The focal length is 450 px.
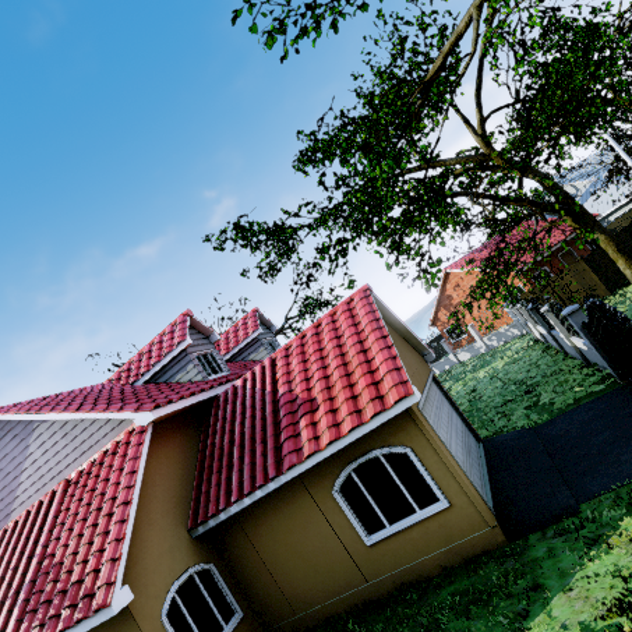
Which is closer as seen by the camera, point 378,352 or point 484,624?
point 484,624

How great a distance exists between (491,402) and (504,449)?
679cm

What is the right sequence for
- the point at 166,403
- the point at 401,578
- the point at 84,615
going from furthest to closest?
the point at 166,403
the point at 401,578
the point at 84,615

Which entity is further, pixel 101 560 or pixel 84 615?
pixel 101 560

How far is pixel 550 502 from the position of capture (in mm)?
8853

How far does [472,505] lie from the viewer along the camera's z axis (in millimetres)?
8803

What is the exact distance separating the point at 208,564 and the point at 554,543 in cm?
718

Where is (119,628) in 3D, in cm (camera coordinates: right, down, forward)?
(-377, 601, 786)

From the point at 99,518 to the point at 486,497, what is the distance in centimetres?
862

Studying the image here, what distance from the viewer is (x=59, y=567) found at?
9.07 metres

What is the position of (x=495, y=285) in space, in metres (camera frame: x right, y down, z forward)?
(6.99, -1.09, 18.53)

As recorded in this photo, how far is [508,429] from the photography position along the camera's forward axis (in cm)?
1497

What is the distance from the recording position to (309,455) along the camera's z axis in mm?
9373

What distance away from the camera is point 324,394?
10.1 meters

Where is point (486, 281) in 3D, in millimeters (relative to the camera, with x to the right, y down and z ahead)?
(6964, -1329, 19503)

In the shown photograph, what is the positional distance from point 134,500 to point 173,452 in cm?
234

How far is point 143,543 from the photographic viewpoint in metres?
8.90

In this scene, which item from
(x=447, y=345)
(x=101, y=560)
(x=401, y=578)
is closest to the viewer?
(x=101, y=560)

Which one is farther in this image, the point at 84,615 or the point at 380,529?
the point at 380,529

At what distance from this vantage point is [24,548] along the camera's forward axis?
10.9 m

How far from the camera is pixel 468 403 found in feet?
70.7

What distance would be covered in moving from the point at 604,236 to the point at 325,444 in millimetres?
12640

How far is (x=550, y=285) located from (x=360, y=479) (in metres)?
23.7
